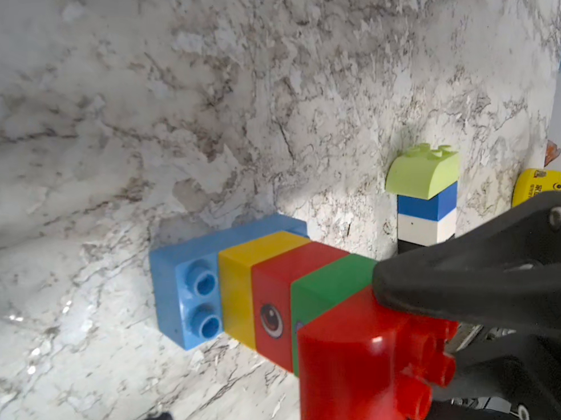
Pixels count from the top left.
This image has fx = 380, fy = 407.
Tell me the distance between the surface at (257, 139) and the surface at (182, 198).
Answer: 4.2 centimeters
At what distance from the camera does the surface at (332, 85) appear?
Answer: 20.0 centimeters
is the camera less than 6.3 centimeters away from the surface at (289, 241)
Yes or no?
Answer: no
